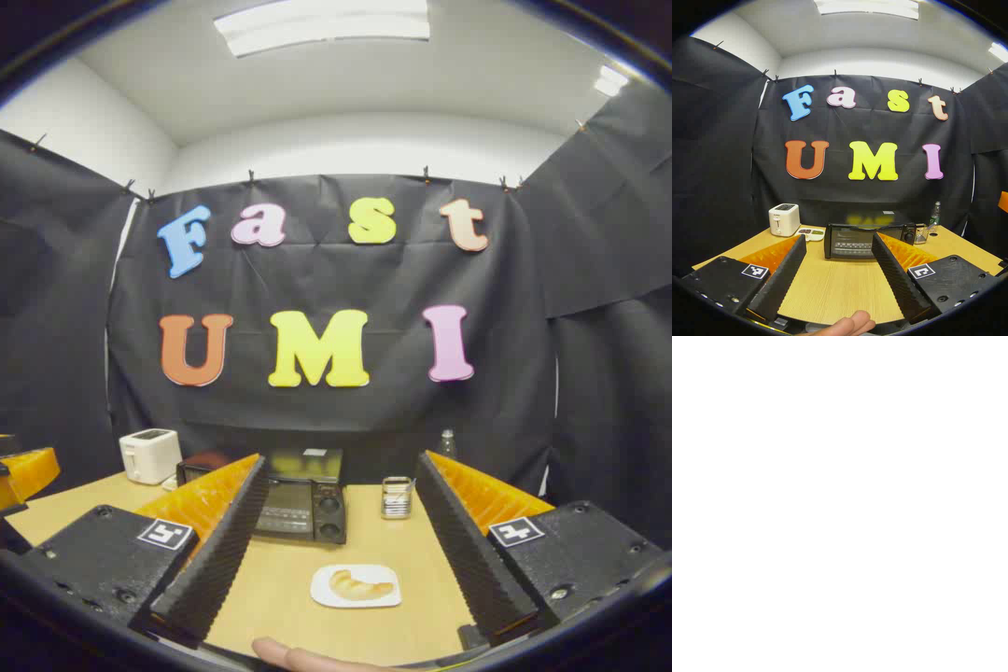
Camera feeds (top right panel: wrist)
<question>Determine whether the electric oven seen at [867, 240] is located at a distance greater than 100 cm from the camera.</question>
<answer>no</answer>
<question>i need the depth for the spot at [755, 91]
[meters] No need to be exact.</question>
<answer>0.84 m</answer>
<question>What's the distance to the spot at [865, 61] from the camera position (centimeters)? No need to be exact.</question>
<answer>106 cm</answer>
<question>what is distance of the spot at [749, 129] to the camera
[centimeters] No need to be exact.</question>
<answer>85 cm</answer>
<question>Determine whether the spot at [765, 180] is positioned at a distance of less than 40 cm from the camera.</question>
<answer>no</answer>
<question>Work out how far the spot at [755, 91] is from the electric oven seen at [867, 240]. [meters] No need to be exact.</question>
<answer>1.24 m</answer>
